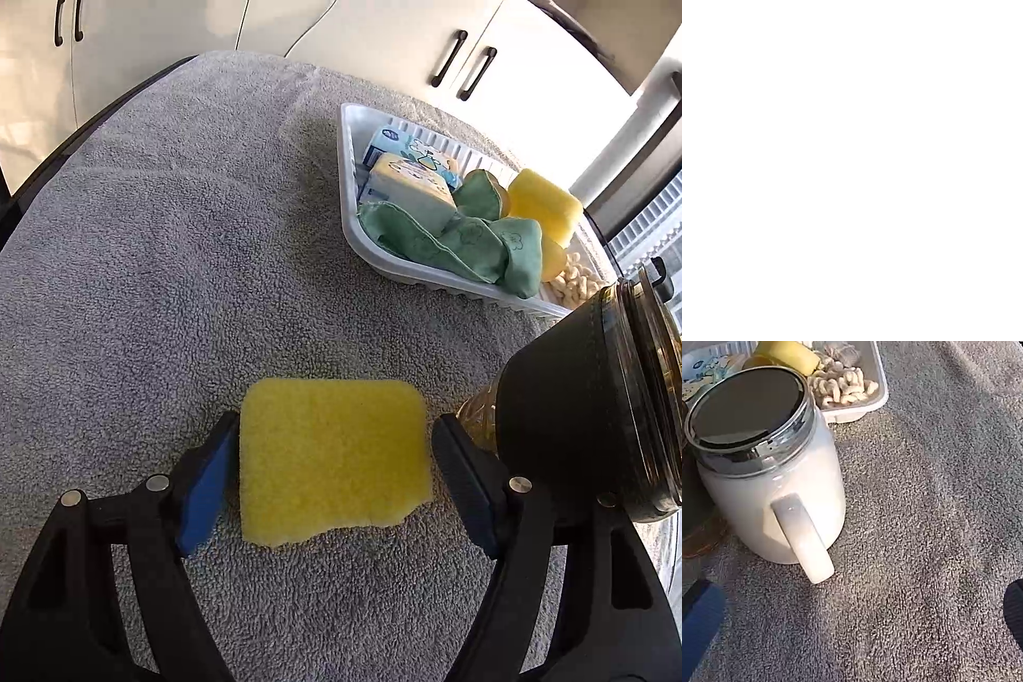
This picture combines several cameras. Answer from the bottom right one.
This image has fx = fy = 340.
Question: Tell me the distance from the viewpoint to the white lidded mug at pixel (x=772, y=471). A rough figure will do. Use a full sentence.
Answer: The camera's distance to the white lidded mug at pixel (x=772, y=471) comes out to 17 cm.

Question: Give me the width of the white lidded mug at pixel (x=772, y=471), please. A rough figure will do. Use a full sentence.
Answer: The real width of the white lidded mug at pixel (x=772, y=471) is roughly 8 cm.

